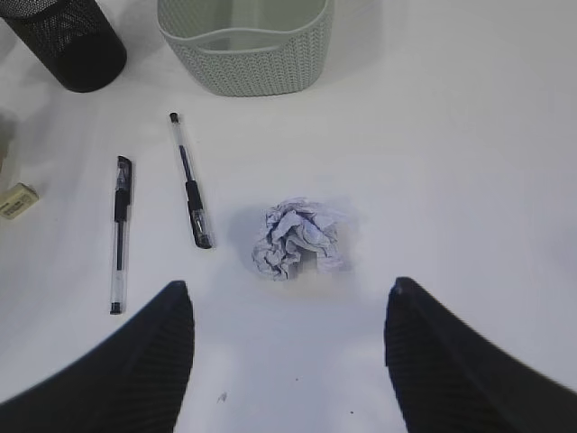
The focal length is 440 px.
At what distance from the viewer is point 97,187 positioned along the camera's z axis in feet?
1.384

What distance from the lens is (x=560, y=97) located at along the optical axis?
0.390m

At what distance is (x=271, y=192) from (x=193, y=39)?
0.464 feet

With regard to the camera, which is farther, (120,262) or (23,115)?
(23,115)

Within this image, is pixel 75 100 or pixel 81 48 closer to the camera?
pixel 81 48

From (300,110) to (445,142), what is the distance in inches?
5.37

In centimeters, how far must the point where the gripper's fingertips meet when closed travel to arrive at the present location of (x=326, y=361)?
23.0

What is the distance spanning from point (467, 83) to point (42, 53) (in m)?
0.404

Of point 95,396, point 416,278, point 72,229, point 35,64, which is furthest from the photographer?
point 35,64

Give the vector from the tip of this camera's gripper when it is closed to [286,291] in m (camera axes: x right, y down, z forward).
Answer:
(-0.002, 0.049, 0.233)

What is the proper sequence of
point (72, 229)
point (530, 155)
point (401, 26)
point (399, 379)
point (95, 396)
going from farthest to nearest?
point (401, 26)
point (72, 229)
point (530, 155)
point (399, 379)
point (95, 396)

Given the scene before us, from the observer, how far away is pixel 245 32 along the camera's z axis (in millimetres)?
342

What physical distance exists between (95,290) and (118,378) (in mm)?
338

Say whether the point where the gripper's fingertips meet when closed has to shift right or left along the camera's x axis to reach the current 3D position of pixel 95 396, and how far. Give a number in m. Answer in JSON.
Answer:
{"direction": "left", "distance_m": 0.029}

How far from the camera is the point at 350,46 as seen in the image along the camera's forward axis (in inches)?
17.67

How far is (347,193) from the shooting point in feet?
1.255

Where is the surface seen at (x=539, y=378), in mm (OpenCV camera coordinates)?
(41, 29, 73)

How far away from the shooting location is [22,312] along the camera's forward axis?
380mm

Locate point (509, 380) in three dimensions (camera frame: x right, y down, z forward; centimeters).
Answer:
(3.5, 2.9, 7.2)

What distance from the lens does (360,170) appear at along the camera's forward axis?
39.0cm

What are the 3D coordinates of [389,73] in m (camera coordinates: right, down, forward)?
(0.095, -0.121, 0.428)

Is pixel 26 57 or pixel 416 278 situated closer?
pixel 416 278

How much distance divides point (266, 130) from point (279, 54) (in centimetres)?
7.7

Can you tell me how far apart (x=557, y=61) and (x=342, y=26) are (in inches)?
8.05

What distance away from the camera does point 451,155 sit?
383 mm

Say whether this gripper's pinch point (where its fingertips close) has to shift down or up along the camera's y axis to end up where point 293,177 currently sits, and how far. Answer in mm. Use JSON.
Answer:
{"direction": "up", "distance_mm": 45}

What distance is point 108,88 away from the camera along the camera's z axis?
0.472 m
